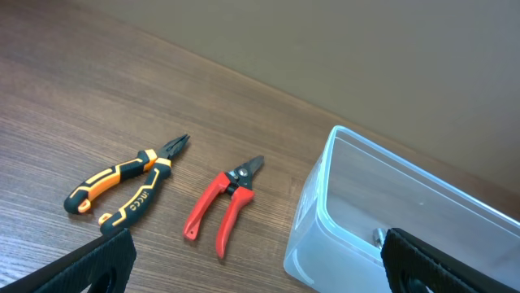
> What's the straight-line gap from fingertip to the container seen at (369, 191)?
~31.6 cm.
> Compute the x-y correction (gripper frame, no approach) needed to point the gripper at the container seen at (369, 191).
Right by 15.3 cm / down by 14.7 cm.
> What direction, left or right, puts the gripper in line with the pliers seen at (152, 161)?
Left.
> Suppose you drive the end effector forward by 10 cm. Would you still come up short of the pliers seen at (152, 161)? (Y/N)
Y.
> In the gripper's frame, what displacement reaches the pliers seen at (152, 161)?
Left by 11.9 cm / down by 6.9 cm / forward by 18.2 cm.
